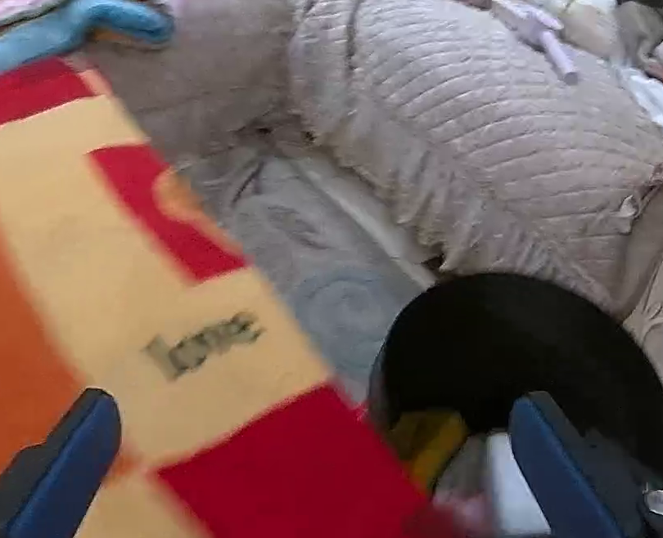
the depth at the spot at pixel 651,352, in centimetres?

63.4 cm.

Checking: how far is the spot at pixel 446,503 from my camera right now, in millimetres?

361 mm.

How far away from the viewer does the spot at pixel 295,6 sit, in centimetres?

108.8 cm.

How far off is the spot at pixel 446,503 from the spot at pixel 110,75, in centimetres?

92.3 cm.

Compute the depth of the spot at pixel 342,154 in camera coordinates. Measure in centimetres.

111.6 cm.

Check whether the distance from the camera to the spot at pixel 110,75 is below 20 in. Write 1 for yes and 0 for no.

0

